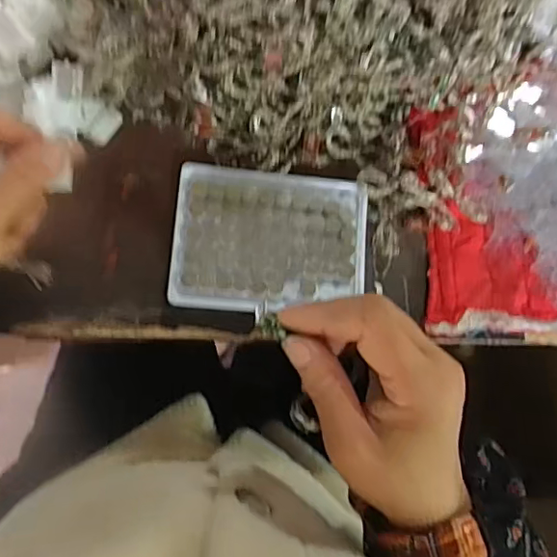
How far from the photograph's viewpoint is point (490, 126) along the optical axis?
0.41m

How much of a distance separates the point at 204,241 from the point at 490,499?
22.4 centimetres

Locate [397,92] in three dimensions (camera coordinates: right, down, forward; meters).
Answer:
(0.086, -0.135, 0.394)

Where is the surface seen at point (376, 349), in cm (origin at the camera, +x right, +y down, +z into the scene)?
(4.3, 3.1, 24.9)

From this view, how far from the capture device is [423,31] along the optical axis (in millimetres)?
357

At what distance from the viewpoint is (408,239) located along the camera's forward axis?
0.40m

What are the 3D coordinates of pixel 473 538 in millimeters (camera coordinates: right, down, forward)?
(93, 124, 276)

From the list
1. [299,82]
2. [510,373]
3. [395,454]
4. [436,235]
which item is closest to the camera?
[395,454]

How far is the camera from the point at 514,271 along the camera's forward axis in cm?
41.0

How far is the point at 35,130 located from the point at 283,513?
0.26 meters

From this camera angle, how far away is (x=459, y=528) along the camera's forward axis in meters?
0.28

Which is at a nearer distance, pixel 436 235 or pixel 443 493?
pixel 443 493

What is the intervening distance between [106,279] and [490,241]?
0.905 ft

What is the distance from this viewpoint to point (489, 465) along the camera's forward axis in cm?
32.3

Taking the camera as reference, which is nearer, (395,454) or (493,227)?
(395,454)

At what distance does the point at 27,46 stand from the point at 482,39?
0.29 meters

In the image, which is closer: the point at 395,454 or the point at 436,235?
the point at 395,454

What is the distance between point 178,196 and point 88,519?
0.668 ft

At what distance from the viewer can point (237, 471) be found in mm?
367

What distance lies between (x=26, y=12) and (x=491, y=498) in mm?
385

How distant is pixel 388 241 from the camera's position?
392mm

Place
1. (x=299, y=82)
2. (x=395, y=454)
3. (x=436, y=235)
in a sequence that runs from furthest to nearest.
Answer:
(x=436, y=235)
(x=299, y=82)
(x=395, y=454)

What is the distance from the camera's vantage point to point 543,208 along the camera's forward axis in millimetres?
409
